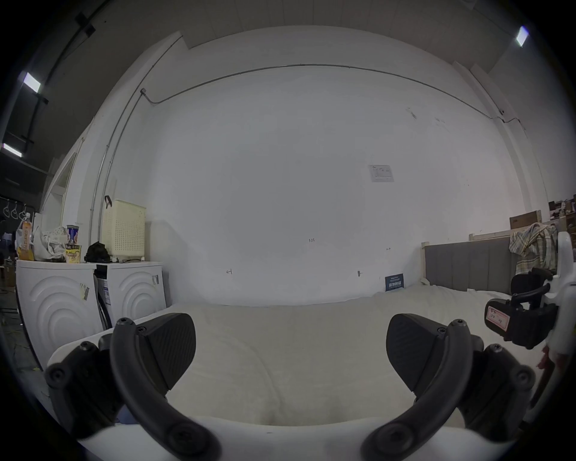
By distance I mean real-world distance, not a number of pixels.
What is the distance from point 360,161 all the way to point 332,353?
1.40 m

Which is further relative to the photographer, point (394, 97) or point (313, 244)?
point (394, 97)

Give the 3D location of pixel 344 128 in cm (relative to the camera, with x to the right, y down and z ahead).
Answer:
(52.8, -96.2, 136.5)

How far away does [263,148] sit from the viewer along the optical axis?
1.38 metres

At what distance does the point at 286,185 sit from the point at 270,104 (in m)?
0.98

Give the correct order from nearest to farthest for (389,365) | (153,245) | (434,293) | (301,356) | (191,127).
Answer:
(389,365)
(301,356)
(434,293)
(153,245)
(191,127)

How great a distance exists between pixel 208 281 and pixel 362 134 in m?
1.90

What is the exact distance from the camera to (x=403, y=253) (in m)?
1.19

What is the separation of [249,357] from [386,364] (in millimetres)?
458

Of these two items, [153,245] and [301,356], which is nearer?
[301,356]

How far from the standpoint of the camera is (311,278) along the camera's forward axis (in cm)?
121.5

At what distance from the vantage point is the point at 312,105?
4.671 ft

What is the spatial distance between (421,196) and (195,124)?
2447 mm

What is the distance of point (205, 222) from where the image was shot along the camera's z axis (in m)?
1.33

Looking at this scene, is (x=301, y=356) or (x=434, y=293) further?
(x=434, y=293)

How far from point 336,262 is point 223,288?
2.967 ft

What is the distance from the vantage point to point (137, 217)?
3.704 feet

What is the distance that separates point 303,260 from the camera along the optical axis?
1237 millimetres

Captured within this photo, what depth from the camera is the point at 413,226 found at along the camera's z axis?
1.21 m

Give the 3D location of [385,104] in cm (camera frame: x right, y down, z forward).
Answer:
(110.1, -144.7, 139.1)

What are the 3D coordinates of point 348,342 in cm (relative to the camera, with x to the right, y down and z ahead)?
(23.1, 43.0, 54.4)

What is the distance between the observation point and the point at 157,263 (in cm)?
111.9

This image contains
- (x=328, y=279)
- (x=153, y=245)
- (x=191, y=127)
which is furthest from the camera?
(x=191, y=127)
